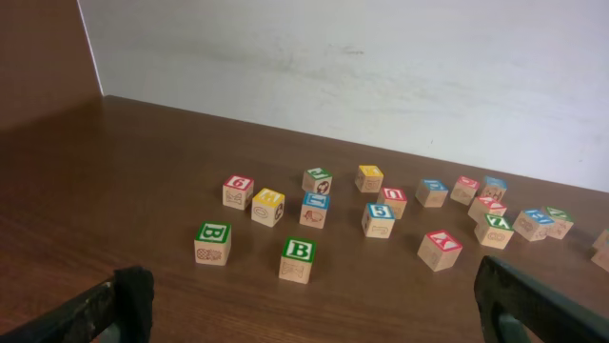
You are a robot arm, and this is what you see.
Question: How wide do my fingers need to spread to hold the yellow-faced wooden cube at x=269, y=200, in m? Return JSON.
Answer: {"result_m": 0.041}

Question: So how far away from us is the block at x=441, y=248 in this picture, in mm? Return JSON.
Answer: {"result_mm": 331}

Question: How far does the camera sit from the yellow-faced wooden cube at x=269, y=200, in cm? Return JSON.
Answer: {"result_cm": 36.6}

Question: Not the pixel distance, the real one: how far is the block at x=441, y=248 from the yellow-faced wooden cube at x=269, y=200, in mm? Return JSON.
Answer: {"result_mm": 197}

